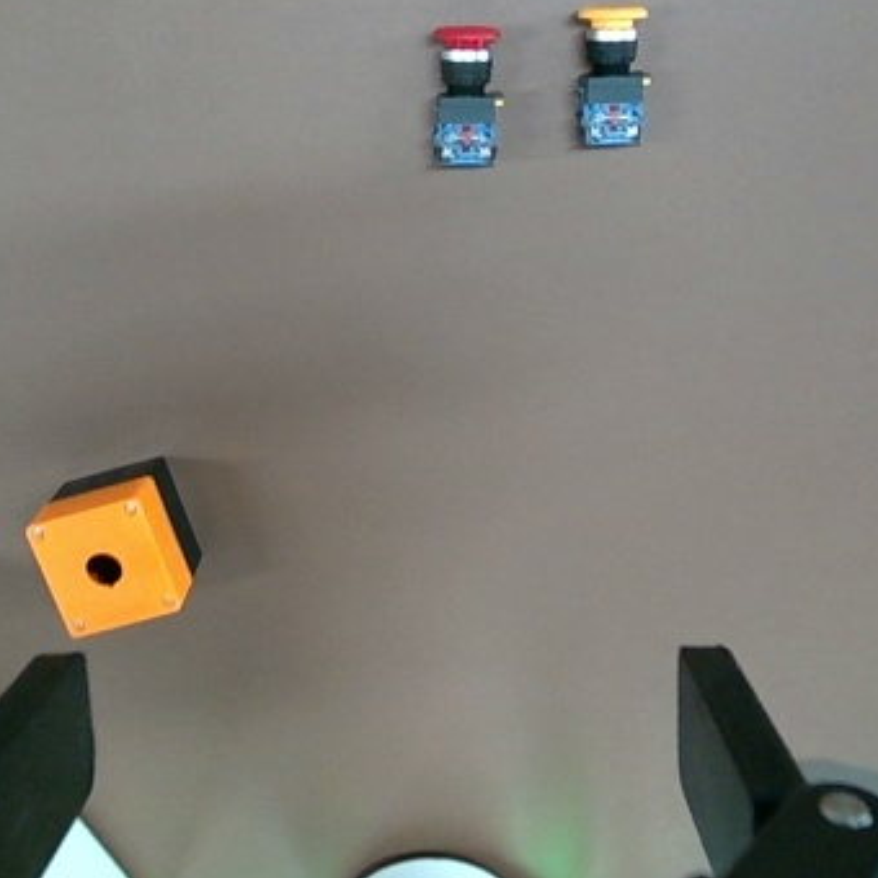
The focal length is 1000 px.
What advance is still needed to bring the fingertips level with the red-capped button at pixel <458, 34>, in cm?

41 cm.

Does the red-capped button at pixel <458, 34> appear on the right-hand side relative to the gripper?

Yes.

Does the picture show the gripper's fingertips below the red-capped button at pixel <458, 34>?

Yes.

